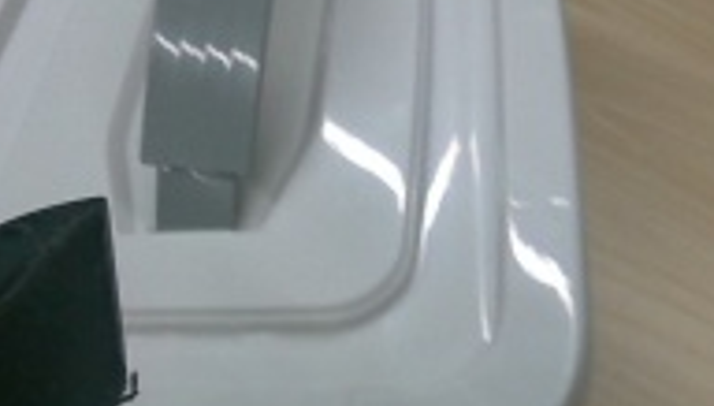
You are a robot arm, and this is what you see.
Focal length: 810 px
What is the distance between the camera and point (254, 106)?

roughly 197 mm

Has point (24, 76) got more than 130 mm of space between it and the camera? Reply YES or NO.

YES

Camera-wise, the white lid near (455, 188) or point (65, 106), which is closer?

the white lid near (455, 188)

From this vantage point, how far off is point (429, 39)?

roughly 221 mm

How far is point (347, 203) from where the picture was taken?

roughly 199 mm

